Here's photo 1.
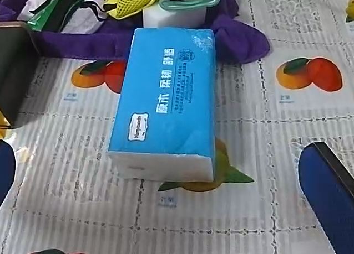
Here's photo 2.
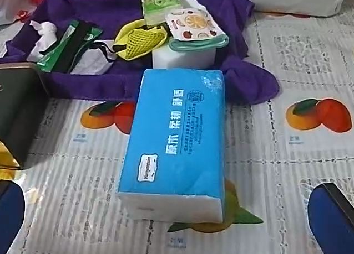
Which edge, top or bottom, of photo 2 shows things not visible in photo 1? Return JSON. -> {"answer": "top"}
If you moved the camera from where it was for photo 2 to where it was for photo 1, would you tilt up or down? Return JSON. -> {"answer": "down"}
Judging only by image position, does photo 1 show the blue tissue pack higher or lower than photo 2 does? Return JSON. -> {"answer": "higher"}
